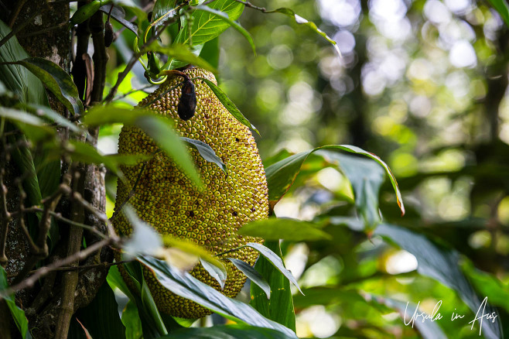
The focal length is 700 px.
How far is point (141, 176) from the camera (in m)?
1.160
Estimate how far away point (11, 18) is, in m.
1.144
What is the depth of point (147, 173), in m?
1.156
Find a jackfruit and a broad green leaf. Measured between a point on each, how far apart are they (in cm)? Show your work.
Jackfruit: pixel (185, 198), depth: about 114.8 cm
Broad green leaf: pixel (207, 296), depth: about 104.1 cm
Gap across the image: about 14.9 cm
Depth gap = 114.8 - 104.1 = 10.7 cm
Straight-line distance = sqrt(gap across the image^2 + depth gap^2) = sqrt(14.9^2 + 10.7^2) = 18.3 cm
